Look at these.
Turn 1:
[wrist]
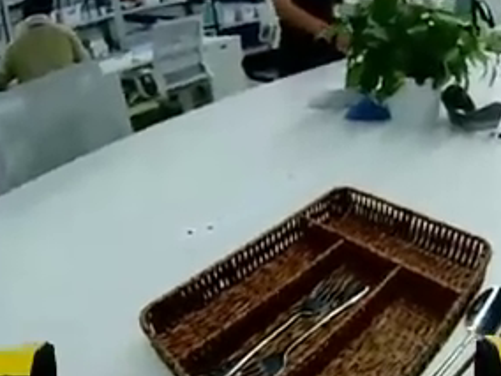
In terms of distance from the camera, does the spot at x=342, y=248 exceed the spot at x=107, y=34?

No

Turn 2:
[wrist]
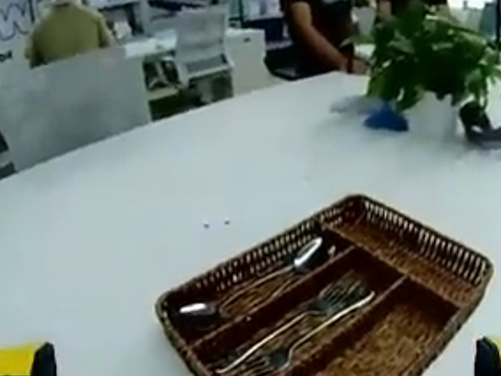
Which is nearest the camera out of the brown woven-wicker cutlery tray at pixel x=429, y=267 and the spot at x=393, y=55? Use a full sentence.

The brown woven-wicker cutlery tray at pixel x=429, y=267 and the spot at x=393, y=55 differ in depth, and the closer of them is the brown woven-wicker cutlery tray at pixel x=429, y=267.

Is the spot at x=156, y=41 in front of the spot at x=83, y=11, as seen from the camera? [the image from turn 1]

Yes

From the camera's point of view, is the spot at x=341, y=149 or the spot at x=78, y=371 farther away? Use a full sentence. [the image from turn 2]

As for the spot at x=78, y=371 and the spot at x=341, y=149, the farther away is the spot at x=341, y=149.

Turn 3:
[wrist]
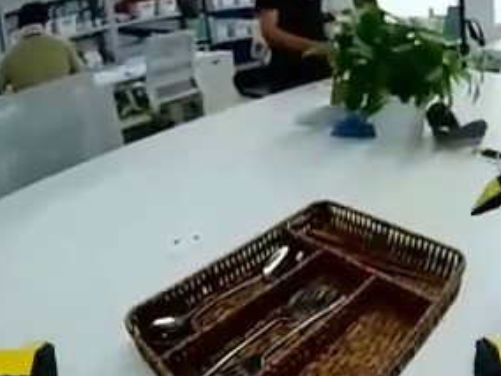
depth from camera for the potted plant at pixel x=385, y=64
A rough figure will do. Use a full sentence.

The distance between the lens and the potted plant at pixel x=385, y=64 is 0.7 m.

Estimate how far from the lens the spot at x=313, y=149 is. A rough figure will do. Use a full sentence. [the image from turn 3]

The distance between the lens and the spot at x=313, y=149 is 0.9 m.

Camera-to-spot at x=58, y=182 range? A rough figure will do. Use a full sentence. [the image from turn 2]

Along the camera's viewing axis, the spot at x=58, y=182 is 0.8 m out.

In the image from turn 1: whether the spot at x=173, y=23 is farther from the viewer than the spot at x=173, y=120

Yes

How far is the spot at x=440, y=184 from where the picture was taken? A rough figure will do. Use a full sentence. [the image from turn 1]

The spot at x=440, y=184 appears at a camera distance of 0.6 m.

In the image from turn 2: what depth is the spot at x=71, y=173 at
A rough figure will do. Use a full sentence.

The estimated depth of the spot at x=71, y=173 from the camera is 0.8 m.

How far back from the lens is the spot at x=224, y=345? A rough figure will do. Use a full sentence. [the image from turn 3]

The spot at x=224, y=345 sits 0.4 m from the camera.

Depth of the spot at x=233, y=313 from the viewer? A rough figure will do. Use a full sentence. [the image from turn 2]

In camera coordinates, the spot at x=233, y=313 has a depth of 0.4 m.

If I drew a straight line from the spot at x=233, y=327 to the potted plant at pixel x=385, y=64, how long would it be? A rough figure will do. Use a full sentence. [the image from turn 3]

The distance separating the spot at x=233, y=327 and the potted plant at pixel x=385, y=64 is roughly 0.6 m.

